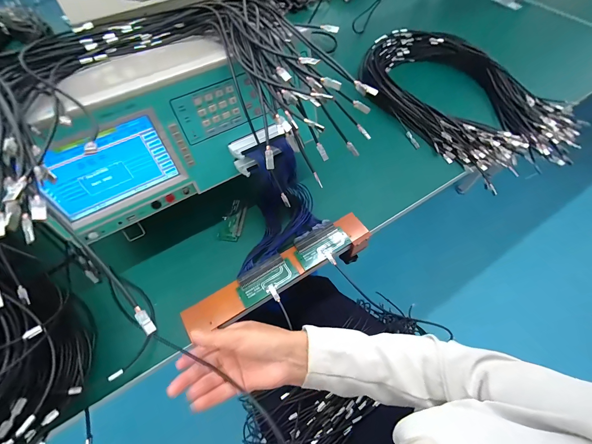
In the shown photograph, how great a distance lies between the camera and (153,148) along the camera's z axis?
1.212 ft

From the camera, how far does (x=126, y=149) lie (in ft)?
1.157

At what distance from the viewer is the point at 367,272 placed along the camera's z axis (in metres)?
1.445

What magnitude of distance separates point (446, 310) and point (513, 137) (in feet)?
3.620

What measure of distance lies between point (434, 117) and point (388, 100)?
11.0 cm

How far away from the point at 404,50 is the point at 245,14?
0.587 m

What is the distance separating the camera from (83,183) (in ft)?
1.146

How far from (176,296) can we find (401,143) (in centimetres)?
56.8

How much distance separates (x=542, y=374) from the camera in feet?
0.900

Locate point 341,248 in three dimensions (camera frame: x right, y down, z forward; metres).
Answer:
(0.080, 0.046, 0.471)

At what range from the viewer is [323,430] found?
431 millimetres

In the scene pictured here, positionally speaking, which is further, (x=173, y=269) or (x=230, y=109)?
(x=173, y=269)

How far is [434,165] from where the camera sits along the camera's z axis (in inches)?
23.83

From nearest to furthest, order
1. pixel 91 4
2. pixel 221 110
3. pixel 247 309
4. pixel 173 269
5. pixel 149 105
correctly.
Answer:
pixel 149 105
pixel 221 110
pixel 247 309
pixel 173 269
pixel 91 4

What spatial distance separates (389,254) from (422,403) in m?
1.138

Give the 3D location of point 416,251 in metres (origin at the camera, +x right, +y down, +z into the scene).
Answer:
(0.596, 0.146, 1.337)

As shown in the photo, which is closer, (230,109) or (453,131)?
(230,109)

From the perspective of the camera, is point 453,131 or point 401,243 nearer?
point 453,131

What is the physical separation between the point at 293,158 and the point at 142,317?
29.0 cm

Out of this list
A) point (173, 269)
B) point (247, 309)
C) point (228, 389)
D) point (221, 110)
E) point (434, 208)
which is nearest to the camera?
point (228, 389)

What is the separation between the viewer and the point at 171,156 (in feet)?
1.262

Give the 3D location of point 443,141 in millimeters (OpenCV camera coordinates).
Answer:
(320, -175, 587)

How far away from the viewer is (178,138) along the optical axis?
0.372 metres
